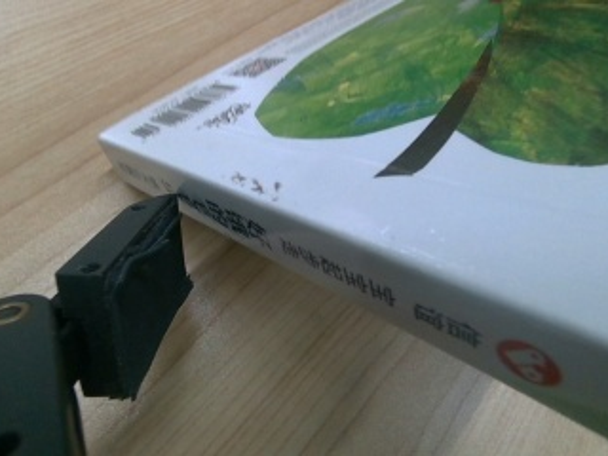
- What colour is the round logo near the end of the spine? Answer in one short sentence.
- The round logo is red and white.
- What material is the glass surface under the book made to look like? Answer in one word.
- Wood
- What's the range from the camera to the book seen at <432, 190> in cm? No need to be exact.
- 8 cm
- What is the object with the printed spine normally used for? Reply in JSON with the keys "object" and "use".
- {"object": "book", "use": "reading"}
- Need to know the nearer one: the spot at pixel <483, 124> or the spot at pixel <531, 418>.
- The spot at pixel <483, 124>
